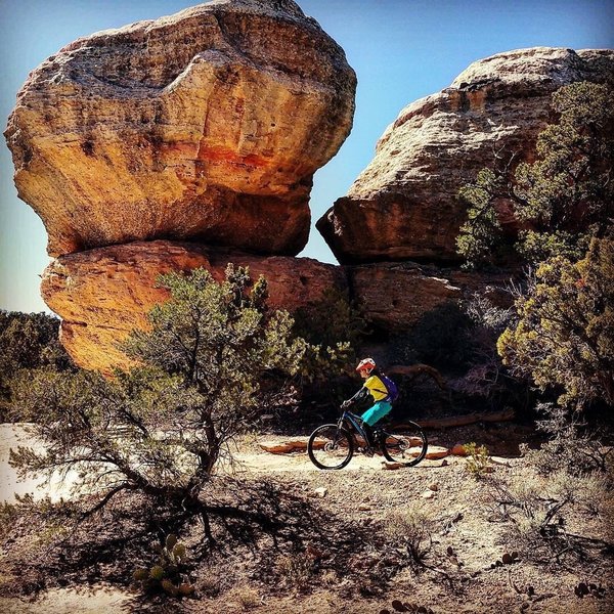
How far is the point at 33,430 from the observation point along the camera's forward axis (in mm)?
9336

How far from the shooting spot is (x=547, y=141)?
1472 cm

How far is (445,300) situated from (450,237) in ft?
7.84

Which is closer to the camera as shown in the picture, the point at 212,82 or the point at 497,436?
the point at 497,436

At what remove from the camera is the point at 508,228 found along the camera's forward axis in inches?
696

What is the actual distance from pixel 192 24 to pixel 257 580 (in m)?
14.5

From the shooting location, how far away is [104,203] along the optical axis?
1752 cm

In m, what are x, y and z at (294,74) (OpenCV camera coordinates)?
(-0.36, -6.60, 17.14)

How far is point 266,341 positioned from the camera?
1116 centimetres

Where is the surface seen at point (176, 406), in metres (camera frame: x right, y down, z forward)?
(-1.97, 1.51, 9.14)

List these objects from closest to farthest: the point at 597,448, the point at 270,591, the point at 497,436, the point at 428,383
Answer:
the point at 270,591
the point at 597,448
the point at 497,436
the point at 428,383

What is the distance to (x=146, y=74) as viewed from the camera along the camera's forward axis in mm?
16969

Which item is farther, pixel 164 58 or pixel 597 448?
pixel 164 58

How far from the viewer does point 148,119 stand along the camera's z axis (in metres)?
16.4

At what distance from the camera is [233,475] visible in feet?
34.2

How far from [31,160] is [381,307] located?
10.9 meters

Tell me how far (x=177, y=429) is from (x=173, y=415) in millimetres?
231

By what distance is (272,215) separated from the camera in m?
19.7

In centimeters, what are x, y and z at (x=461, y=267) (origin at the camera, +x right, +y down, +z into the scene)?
(453, -116, 1778)

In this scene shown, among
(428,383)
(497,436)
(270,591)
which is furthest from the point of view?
(428,383)

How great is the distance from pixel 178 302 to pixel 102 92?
30.0ft

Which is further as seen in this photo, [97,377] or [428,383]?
[428,383]

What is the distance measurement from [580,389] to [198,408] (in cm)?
574
